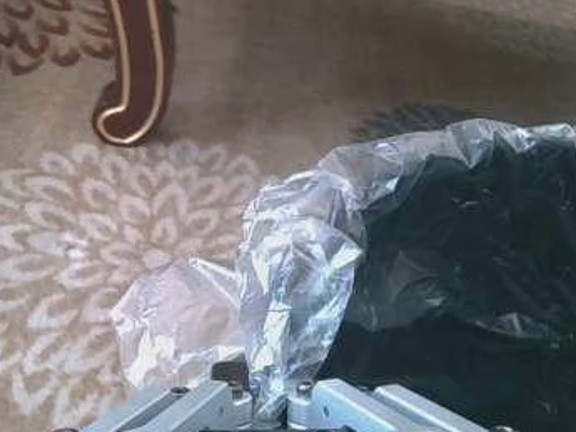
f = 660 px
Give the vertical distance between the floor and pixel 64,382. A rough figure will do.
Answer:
0 cm.
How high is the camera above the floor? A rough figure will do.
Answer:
56 cm.
